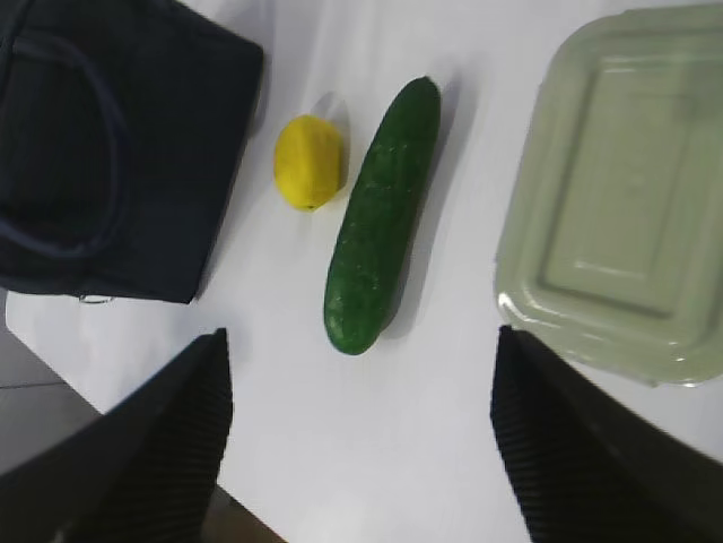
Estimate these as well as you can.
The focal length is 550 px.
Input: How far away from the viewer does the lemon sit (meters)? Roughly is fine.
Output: About 0.38 meters from the camera.
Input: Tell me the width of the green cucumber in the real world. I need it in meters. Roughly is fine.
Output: I'd estimate 0.04 meters.
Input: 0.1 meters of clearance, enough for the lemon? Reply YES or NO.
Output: YES
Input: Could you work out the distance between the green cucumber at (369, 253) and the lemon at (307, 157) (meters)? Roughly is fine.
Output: approx 0.09 meters
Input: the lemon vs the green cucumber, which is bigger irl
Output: Going with the green cucumber.
